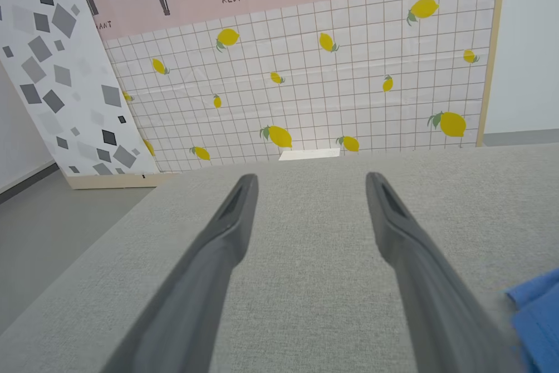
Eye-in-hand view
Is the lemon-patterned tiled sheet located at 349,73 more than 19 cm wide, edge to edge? Yes
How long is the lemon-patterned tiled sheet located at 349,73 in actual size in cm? Around 124.0 cm
